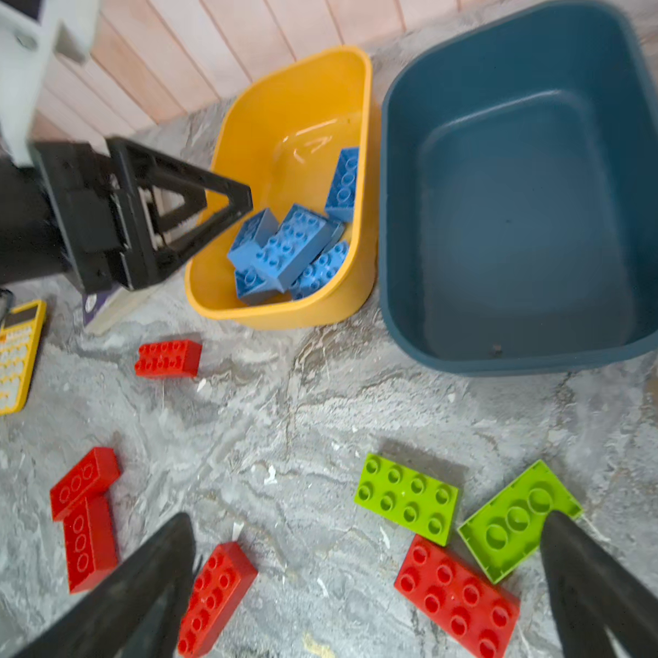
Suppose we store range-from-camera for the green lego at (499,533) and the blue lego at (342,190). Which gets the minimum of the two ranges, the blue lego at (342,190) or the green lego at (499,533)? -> the green lego
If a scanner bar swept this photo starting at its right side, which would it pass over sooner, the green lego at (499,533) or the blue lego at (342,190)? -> the green lego
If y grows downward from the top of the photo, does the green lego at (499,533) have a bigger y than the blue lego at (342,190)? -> yes
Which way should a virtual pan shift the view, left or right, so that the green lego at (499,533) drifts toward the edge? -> left
